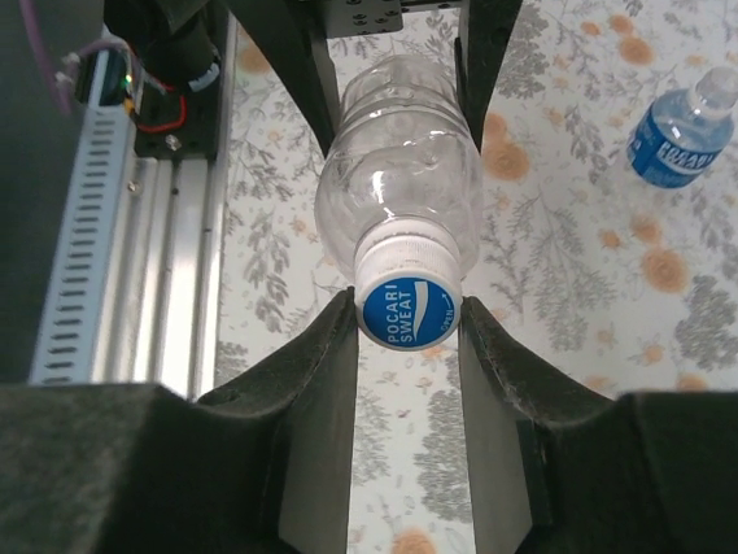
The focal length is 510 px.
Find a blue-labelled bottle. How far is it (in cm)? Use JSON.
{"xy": [677, 139], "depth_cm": 36.1}
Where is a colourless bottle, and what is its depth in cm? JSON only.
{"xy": [396, 184], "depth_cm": 15.8}
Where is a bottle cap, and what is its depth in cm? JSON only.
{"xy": [409, 308], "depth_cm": 13.6}
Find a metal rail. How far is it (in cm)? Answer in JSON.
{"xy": [130, 217], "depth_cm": 42.8}
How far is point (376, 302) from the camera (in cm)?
13.5
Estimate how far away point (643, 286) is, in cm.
44.1
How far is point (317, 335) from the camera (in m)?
0.107
